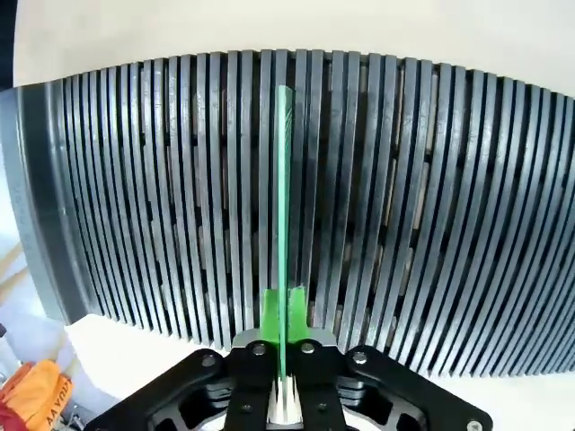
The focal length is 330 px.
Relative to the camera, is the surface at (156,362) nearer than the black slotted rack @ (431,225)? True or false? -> false
